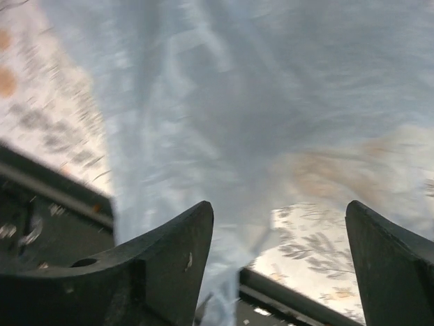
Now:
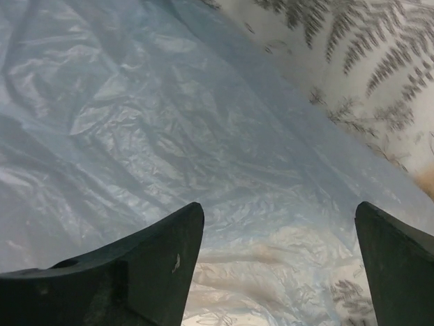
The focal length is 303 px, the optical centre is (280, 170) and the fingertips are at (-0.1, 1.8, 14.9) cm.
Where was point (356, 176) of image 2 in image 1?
out of view
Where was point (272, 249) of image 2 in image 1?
[381, 147]
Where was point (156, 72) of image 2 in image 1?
out of view
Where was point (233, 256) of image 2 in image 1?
[344, 153]
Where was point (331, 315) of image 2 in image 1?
[426, 216]
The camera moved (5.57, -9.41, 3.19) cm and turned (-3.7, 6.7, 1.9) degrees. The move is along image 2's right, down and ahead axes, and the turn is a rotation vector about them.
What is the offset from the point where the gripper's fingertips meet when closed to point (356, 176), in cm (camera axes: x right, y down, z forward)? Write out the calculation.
Match in image 1: out of view, so can't triangulate
Estimated depth ~ 19.2 cm
Right of the camera = (x - centre x) * depth / focal length = (356 - 280) * 19.2 / 303 = 4.8 cm
Down from the camera = (y - centre y) * depth / focal length = (176 - 170) * 19.2 / 303 = 0.4 cm
Offset = (right, down, depth) - fingertips = (4.8, 0.4, 19.2) - (-0.1, 1.8, 14.9) = (4.9, -1.4, 4.3) cm
Would closing now pinch that exact spot? no
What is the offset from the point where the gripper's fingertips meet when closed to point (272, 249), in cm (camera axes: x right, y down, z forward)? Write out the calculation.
Match in image 1: (381, 147)
Lens distortion: small
With the camera's turn undone = (381, 147) rotated by (3.7, -6.7, -1.9) degrees = (342, 126)
Shift in y = 126 - 249 = -123 px
Pixels from centre = 126 - 170 = -44 px
Depth = (focal length * move down - pixels from centre * move ahead) / shift = (303 * (-9.41) - (-44) * 3.19) / (-123) = (-2851.23 - (-140.36)) / (-123) = -2710.87 / (-123) = 22.0 cm
Right of the camera = (x - centre x) * depth / focal length = (272 - 280) * 22.0 / 303 = -0.6 cm
Down from the camera = (y - centre y) * depth / focal length = (249 - 170) * 22.0 / 303 = 5.7 cm
Offset = (right, down, depth) - fingertips = (-0.6, 5.7, 22.0) - (-0.1, 1.8, 14.9) = (-0.5, 3.9, 7.1) cm
Would closing now pinch that exact spot? no
